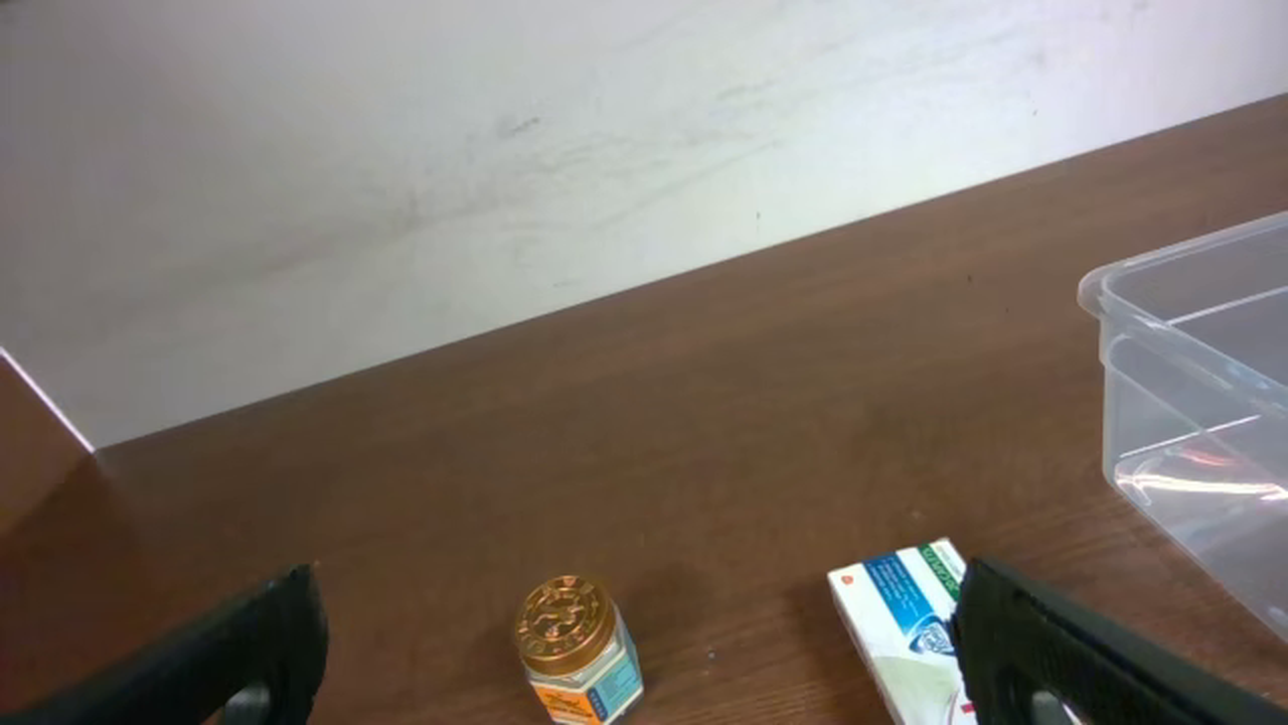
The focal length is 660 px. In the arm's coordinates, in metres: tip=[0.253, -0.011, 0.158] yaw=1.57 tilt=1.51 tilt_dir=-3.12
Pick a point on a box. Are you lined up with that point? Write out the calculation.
Box: at (904, 607)
Spot straight below the gripper: below the picture
Error right in the picture ~ 0.061 m
Error up in the picture ~ 0.097 m
Picture right, in the arm's axes = (cos(yaw), sin(yaw)) = (cos(1.57), sin(1.57)) = (0.001, 1.000)
Picture up, in the arm's axes = (-sin(yaw), cos(yaw)) = (-1.000, 0.001)
Move = error right * picture right + error up * picture up = 0.061 * (0.001, 1.000) + 0.097 * (-1.000, 0.001) = (-0.097, 0.061) m
Target = tip + move = (0.253, -0.011) + (-0.097, 0.061) = (0.156, 0.050) m
Length of the move = sqrt((-0.097)**2 + 0.061**2) = 0.115 m
Lined up (within 0.02 m)? 0.115 >= 0.02, so no
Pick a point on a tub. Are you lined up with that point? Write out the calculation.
Tub: at (1188, 343)
Spot straight below the gripper: below the picture
Error right in the picture ~ 0.177 m
Error up in the picture ~ 0.136 m
Picture right, in the arm's axes = (cos(yaw), sin(yaw)) = (cos(1.57), sin(1.57)) = (0.001, 1.000)
Picture up, in the arm's axes = (-sin(yaw), cos(yaw)) = (-1.000, 0.001)
Move = error right * picture right + error up * picture up = 0.177 * (0.001, 1.000) + 0.136 * (-1.000, 0.001) = (-0.136, 0.177) m
Target = tip + move = (0.253, -0.011) + (-0.136, 0.177) = (0.117, 0.166) m
Length of the move = sqrt((-0.136)**2 + 0.177**2) = 0.223 m
Lined up (within 0.02 m)? 0.223 >= 0.02, so no
